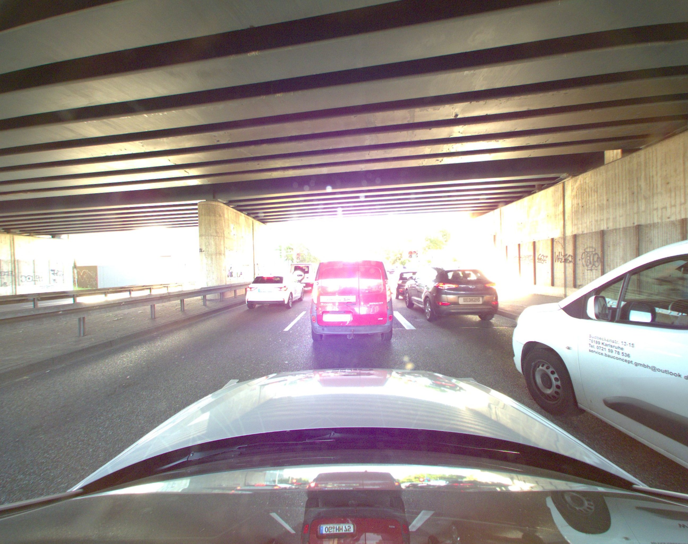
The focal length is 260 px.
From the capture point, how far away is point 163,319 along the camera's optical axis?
749 centimetres

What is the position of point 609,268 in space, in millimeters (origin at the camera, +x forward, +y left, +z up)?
(2203, -2230, 16)

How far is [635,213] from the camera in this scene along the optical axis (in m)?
7.65

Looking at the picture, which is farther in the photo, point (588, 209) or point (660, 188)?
point (588, 209)

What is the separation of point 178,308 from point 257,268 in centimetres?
783

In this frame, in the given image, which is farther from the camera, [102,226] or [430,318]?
[102,226]

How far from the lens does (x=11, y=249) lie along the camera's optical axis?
19719 mm

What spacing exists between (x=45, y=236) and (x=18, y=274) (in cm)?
504

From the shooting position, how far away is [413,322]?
732cm

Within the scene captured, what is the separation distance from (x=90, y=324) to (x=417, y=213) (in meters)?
17.2

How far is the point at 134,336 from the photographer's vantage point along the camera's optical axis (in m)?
5.83

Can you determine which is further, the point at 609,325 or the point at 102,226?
the point at 102,226

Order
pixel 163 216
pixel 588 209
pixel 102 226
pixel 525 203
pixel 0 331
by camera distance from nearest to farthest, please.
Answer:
pixel 0 331 → pixel 588 209 → pixel 525 203 → pixel 163 216 → pixel 102 226

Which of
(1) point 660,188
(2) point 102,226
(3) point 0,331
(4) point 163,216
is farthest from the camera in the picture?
(2) point 102,226

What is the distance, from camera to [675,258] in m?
1.79

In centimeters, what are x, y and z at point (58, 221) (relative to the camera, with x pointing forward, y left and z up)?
(1784, 2010, 332)

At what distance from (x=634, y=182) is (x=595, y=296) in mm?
8860

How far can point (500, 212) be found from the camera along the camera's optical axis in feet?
47.8

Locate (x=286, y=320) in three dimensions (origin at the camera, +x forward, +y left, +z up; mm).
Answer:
(7928, 1920, -1513)

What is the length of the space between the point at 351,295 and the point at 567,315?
11.2 ft

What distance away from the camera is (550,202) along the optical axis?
10.9 m

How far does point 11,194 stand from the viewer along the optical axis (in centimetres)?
1208

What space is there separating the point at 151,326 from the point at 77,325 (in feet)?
6.82
